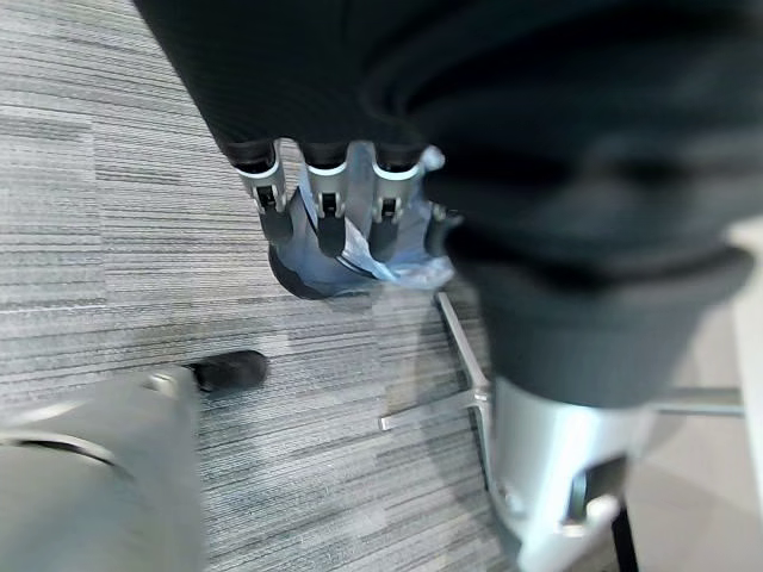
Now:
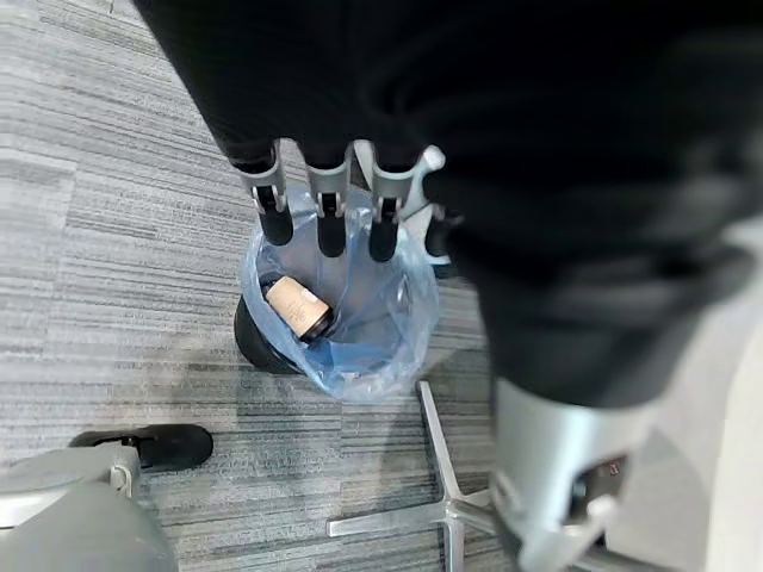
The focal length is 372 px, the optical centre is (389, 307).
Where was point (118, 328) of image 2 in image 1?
[168, 273]
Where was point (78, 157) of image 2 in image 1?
[90, 110]
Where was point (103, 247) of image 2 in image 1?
[135, 197]
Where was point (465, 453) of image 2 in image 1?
[485, 350]
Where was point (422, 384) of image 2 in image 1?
[441, 295]
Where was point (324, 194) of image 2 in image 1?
on the gripper
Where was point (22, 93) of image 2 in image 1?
[17, 48]
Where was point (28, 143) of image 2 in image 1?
[37, 100]
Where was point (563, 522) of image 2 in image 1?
on the gripper
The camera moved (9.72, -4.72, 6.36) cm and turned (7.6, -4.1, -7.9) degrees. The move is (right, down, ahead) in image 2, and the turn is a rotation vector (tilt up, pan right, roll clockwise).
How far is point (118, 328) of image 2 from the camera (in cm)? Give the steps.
In image 1: (168, 273)
Lens distortion: small
Without the rotation = (168, 273) rotated by (-7.6, 4.1, 7.9) degrees = (207, 296)
Shift in x = 207 - 118 = 89 px
Pixels from centre = 207 - 389 = -182 px
Depth = (focal length × move right - pixels from centre × move ahead) / shift = (372 × 9.72 - (-182) × 6.36) / 89 = (3615.84 - (-1157.52)) / 89 = 4773.36 / 89 = 53.6 cm
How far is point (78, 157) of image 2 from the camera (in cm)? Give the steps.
In image 1: (90, 110)
Lens distortion: small
Without the rotation = (90, 110) rotated by (-7.6, 4.1, 7.9) degrees = (171, 144)
Shift in x = 171 - 78 = 93 px
Pixels from centre = 171 - 389 = -218 px
Depth = (focal length × move right - pixels from centre × move ahead) / shift = (372 × 9.72 - (-218) × 6.36) / 93 = (3615.84 - (-1386.48)) / 93 = 5002.32 / 93 = 53.8 cm
